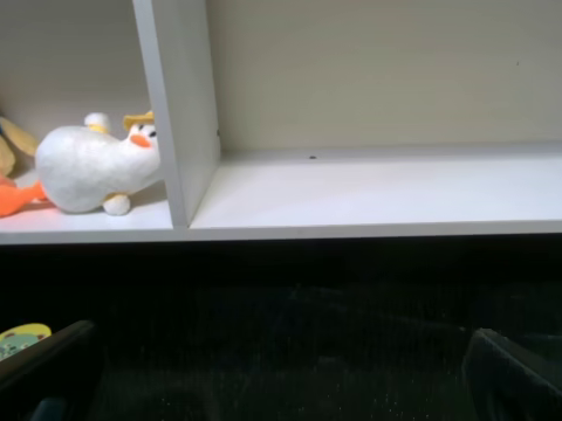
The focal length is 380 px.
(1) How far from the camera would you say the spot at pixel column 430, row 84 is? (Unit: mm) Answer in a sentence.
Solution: The spot at pixel column 430, row 84 is at a depth of 458 millimetres.
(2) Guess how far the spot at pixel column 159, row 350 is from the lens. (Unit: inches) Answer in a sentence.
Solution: Measured from the camera, the spot at pixel column 159, row 350 is 12.8 inches away.
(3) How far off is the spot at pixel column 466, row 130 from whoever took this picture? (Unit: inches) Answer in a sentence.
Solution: In camera coordinates, the spot at pixel column 466, row 130 has a depth of 18.9 inches.
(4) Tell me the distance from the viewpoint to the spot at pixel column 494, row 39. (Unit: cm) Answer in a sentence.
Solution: From where the picture was taken, the spot at pixel column 494, row 39 is about 43.6 centimetres away.
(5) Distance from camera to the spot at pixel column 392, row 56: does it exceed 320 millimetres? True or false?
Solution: true
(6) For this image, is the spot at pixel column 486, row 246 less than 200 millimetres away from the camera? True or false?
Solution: false
